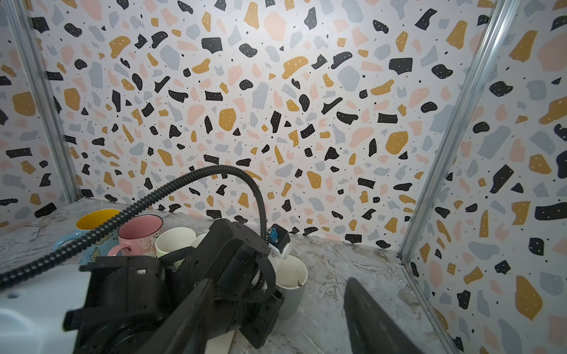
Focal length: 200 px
From the camera, point 56,38 is more distant than point 248,312 by 12.2 inches.
The distance separating point 343,66 and point 56,38 is roughly 32.4 inches.
The z-distance from the camera to point 343,66 is 20.8 inches.
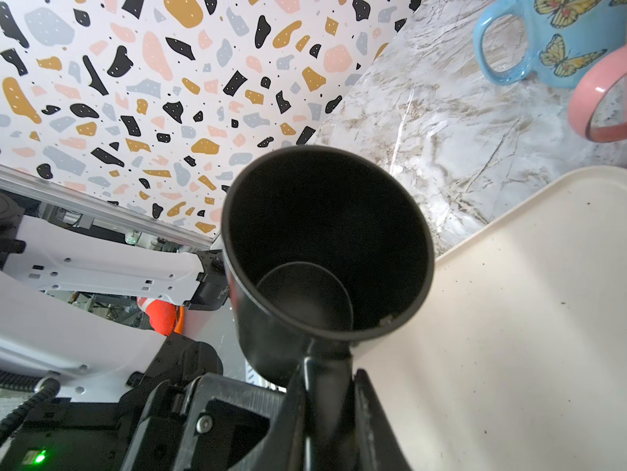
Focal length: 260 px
From the camera, point 506,129 is more distant than point 52,428 by 4.2 inches.
The distance separating point 506,129 and point 535,240 is roughly 5.1 inches.
The z-distance from the camera to point 535,240 is 9.2 inches.
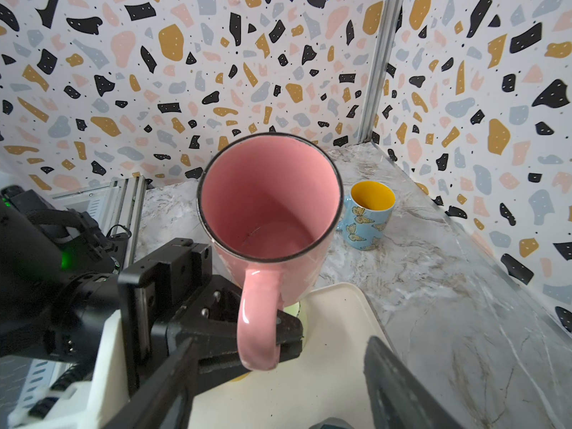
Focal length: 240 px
From the camera, point 529,305 is more distant than point 107,340 by 12.9 inches.
The distance separating point 529,305 and point 562,47 is roughly 15.7 inches.
The z-distance from the camera to point 325,363 is 15.0 inches.
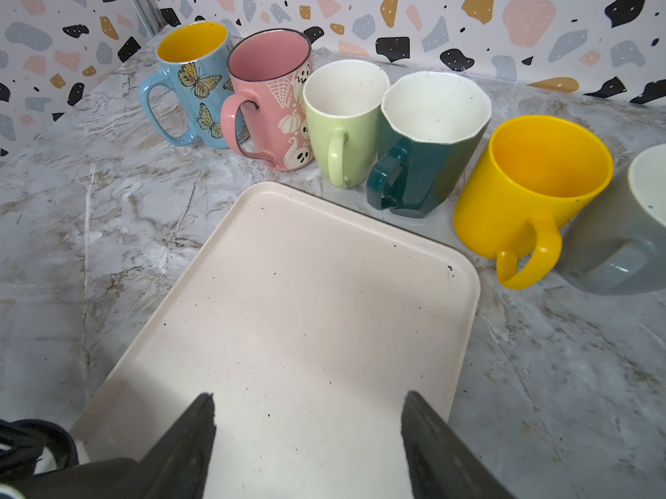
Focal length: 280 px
The distance separating point 171,295 and point 52,395 is roughly 5.4 inches.
The z-distance from the camera to point 328,226 is 12.4 inches.
